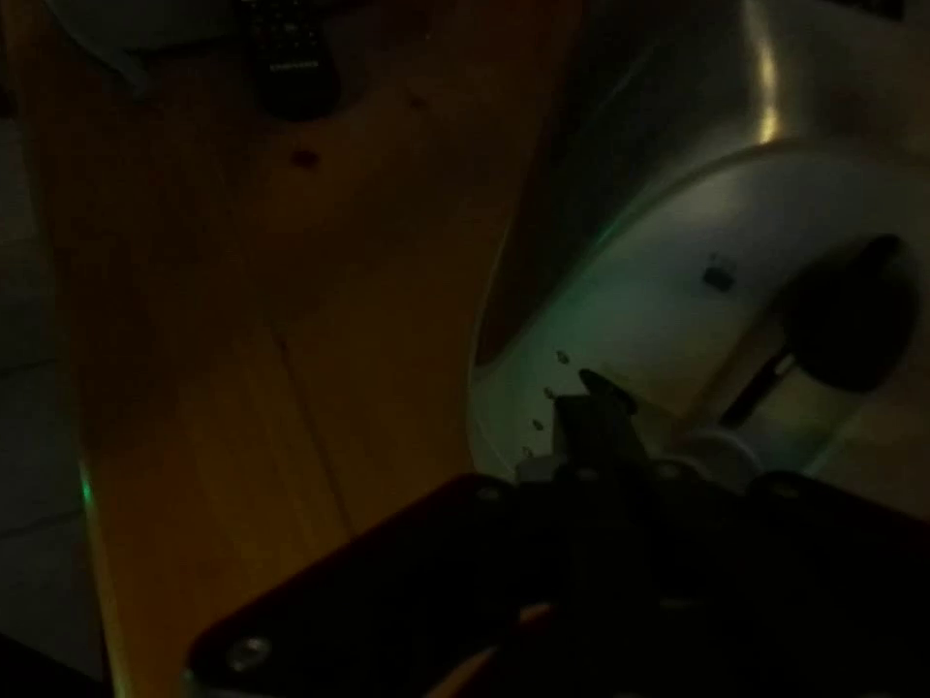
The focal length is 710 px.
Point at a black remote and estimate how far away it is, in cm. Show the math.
Pixel: (292, 59)
Edges: (253, 65), (327, 44)
Apparent span = sqrt((327 - 253)**2 + (65 - 44)**2) = 77 px
Physical span ~ 4.1 cm
Distance from the camera = focal length * physical span / apparent span = 710 * 4.1 / 77 = 37.8 cm
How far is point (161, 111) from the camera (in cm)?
37.7
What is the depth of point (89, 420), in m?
0.277
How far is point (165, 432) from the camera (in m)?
0.277
